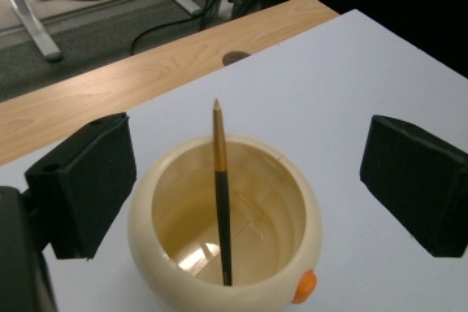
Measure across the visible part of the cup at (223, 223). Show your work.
True size ≈ 9.6 cm
Endpoints: (129, 223), (320, 223)
Apparent size = 320 − 129 = 191 px
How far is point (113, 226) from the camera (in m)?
0.226
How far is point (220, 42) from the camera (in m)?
0.413
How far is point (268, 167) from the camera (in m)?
0.171
